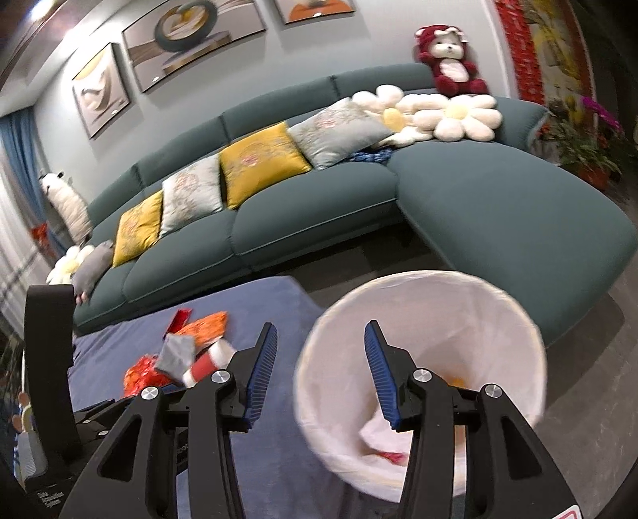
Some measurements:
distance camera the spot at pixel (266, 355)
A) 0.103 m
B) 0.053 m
A)
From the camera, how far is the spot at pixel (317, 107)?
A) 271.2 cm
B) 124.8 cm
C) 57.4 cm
B)
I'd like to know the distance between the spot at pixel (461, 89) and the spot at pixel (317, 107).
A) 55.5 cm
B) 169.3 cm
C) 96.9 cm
C)
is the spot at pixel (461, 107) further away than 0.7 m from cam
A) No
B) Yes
B)
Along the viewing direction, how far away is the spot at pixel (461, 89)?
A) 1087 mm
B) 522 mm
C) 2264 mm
A)
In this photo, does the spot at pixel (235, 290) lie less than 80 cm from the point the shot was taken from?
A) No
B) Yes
B)
